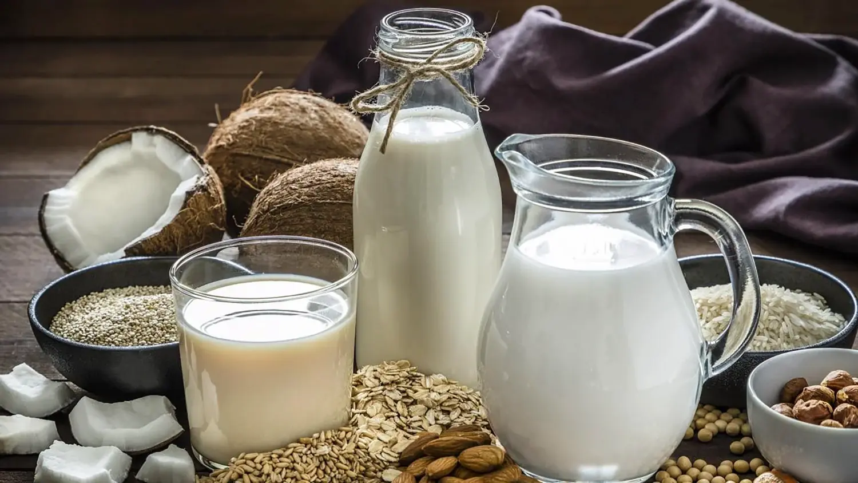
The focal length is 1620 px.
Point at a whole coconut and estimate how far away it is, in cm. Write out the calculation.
Location: (278, 143)
Edge pixels: (216, 171), (348, 111)
Size in the image = √((348 − 216)² + (171 − 111)²) = 145 px
Physical size ≈ 10.6 cm
Distance = focal length × physical size / size in the image = 1620 × 10.6 / 145 = 118.4 cm
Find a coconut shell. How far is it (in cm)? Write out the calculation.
Location: (188, 219)
Edge pixels: (39, 209), (226, 207)
Size in the image = √((226 − 39)² + (209 − 207)²) = 187 px
Physical size ≈ 12.6 cm
Distance = focal length × physical size / size in the image = 1620 × 12.6 / 187 = 109.2 cm
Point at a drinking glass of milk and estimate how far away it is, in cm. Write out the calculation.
Location: (264, 342)
Edge pixels: (223, 466), (285, 238)
Size in the image = √((285 − 223)² + (466 − 238)²) = 236 px
Physical size ≈ 12.6 cm
Distance = focal length × physical size / size in the image = 1620 × 12.6 / 236 = 86.5 cm
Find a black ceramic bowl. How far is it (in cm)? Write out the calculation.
Location: (114, 359)
Edge pixels: (47, 354), (246, 272)
Size in the image = √((246 − 47)² + (354 − 272)²) = 215 px
Physical size ≈ 12.2 cm
Distance = focal length × physical size / size in the image = 1620 × 12.2 / 215 = 91.9 cm
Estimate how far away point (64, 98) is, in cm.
148.6
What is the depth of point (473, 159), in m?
0.902
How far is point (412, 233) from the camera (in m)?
0.899
